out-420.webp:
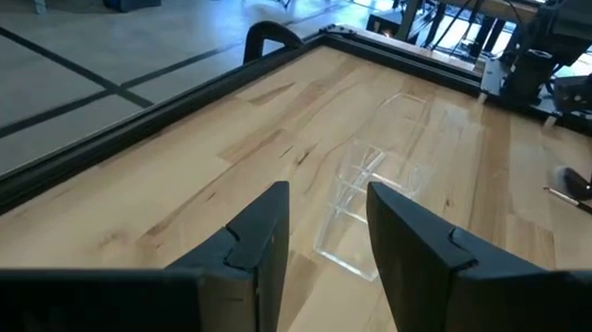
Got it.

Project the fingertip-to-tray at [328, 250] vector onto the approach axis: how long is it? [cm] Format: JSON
{"estimate_cm": 15}
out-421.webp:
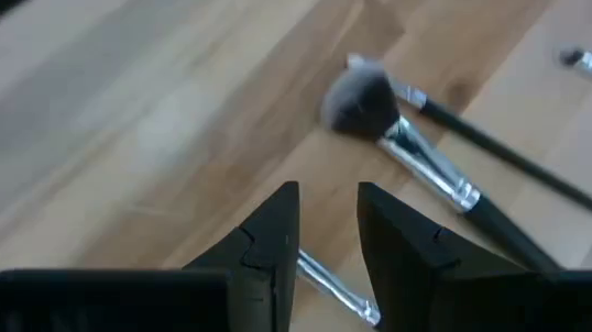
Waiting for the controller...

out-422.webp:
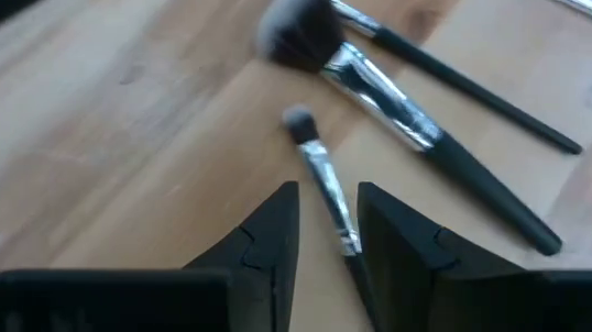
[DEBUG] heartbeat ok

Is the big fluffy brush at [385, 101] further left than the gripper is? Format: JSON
{"estimate": false}
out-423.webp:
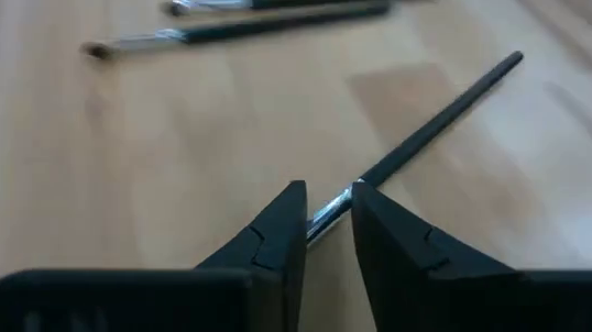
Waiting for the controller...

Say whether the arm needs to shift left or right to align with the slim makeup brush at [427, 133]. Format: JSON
{"estimate": "right"}
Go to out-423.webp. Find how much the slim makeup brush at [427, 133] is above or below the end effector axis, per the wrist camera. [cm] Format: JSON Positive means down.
{"down_cm": -1}
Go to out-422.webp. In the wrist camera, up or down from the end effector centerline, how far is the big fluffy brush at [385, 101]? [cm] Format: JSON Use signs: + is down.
{"down_cm": -2}
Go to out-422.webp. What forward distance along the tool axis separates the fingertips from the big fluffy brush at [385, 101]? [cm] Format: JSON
{"estimate_cm": 3}
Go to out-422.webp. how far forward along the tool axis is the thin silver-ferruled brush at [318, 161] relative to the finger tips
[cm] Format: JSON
{"estimate_cm": 2}
